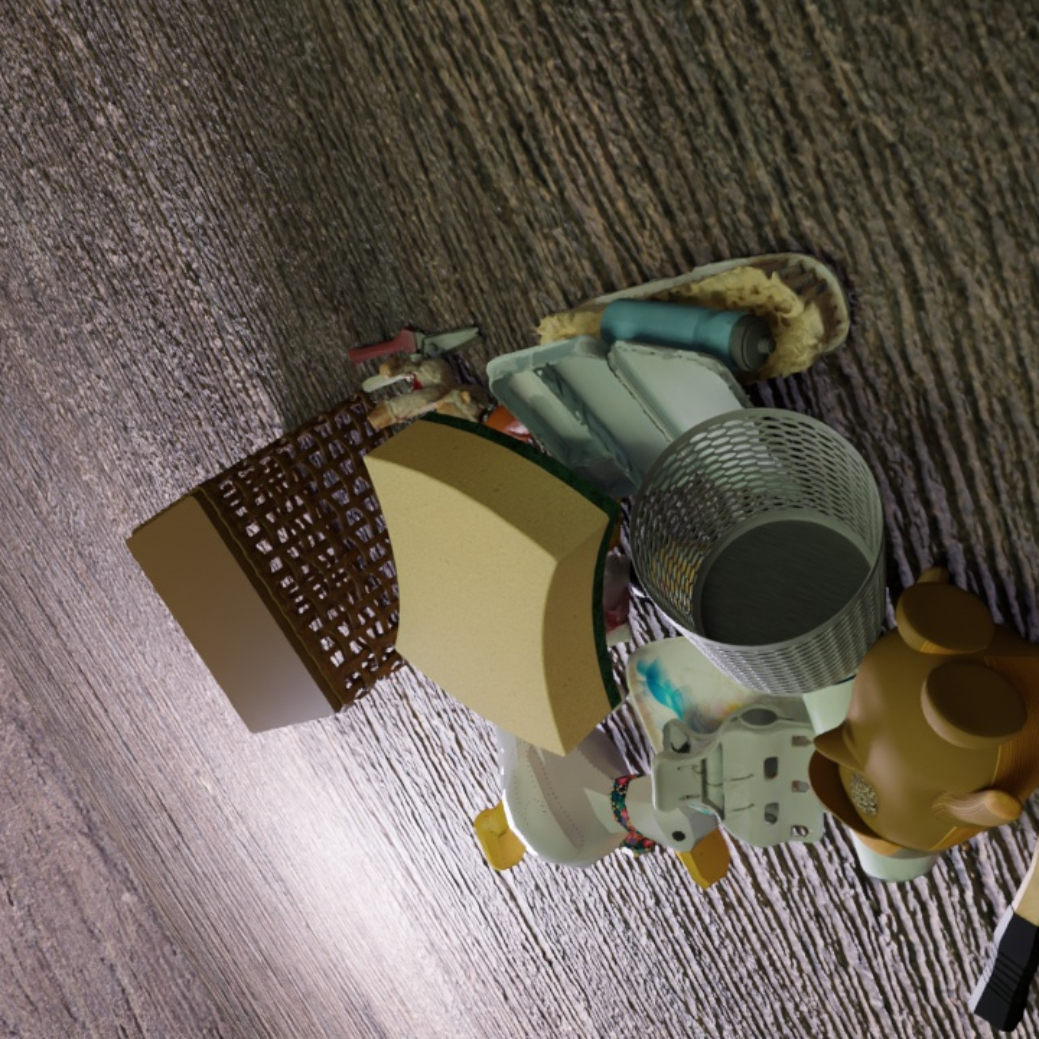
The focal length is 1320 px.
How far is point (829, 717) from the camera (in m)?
1.004
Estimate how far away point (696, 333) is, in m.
0.863
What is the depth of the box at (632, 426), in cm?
95.4
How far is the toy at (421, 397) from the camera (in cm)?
118.9
